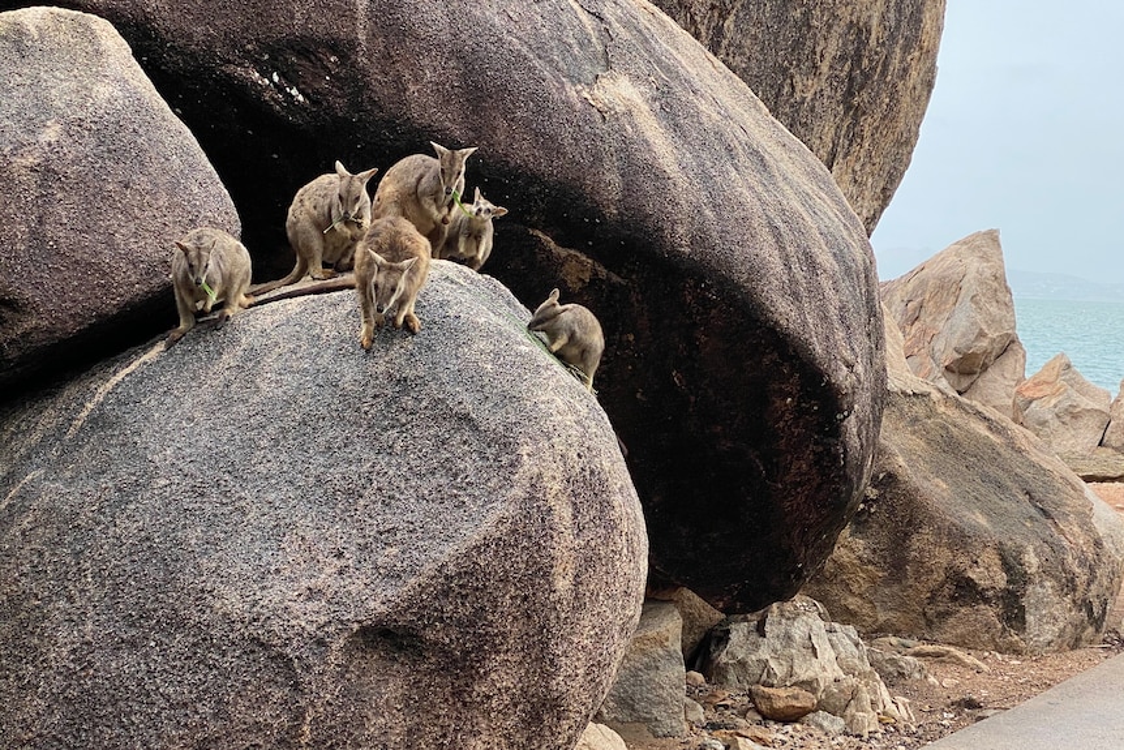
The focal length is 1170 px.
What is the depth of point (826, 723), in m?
8.742
